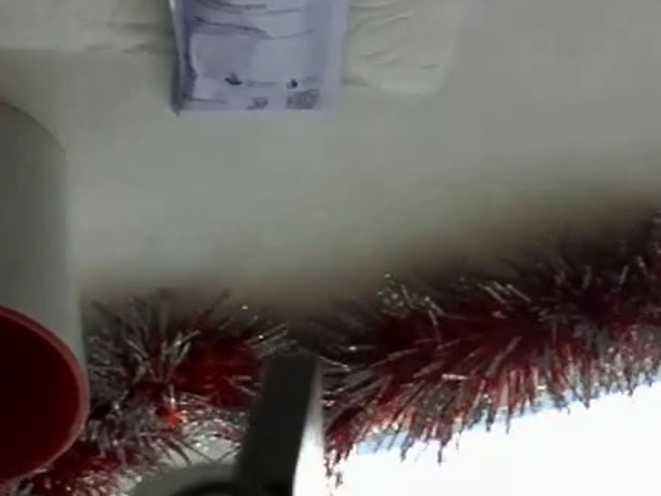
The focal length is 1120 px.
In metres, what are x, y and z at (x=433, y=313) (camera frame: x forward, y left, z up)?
(0.498, -0.046, -0.029)

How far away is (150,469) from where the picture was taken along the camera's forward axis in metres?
0.499

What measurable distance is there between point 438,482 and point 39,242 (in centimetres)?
28.3

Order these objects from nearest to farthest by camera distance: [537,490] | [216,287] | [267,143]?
[267,143]
[216,287]
[537,490]

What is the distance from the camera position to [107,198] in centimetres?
44.2

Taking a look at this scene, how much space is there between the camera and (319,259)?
1.576 ft

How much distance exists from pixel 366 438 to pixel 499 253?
105 millimetres

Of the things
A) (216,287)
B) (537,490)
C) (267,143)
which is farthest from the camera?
(537,490)

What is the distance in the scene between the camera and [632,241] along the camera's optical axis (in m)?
0.498

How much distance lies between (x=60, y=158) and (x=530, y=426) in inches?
9.83

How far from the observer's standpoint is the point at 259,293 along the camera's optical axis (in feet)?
1.598

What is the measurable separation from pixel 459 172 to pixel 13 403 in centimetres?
20.1

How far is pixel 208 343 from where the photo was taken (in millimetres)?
490

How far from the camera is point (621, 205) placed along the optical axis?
490mm

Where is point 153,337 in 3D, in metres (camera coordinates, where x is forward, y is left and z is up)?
(0.485, 0.075, -0.038)

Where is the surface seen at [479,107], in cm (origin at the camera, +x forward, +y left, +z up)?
(43.9, -5.9, 5.5)

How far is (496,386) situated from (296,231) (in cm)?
11.9

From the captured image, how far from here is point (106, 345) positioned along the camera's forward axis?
48.3 cm

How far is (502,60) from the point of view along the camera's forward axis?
42.7 centimetres

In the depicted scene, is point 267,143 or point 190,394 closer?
point 267,143

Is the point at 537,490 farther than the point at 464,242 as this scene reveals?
Yes

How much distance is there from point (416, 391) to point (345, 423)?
3.6cm
